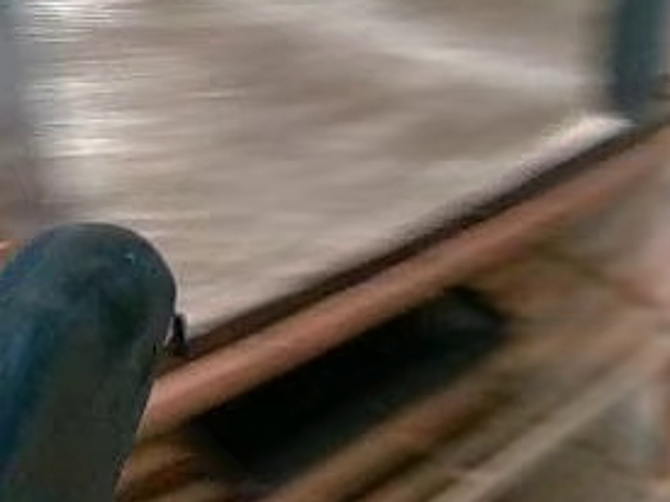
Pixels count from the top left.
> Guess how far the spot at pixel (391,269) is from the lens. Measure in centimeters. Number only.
47.6
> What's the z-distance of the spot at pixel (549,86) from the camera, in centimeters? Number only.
51.4
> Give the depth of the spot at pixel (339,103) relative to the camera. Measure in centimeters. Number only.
41.1
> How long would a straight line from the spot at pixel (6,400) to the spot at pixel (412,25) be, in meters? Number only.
0.377
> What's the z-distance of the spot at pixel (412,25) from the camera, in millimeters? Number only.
425
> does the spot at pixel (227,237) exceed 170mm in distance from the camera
yes
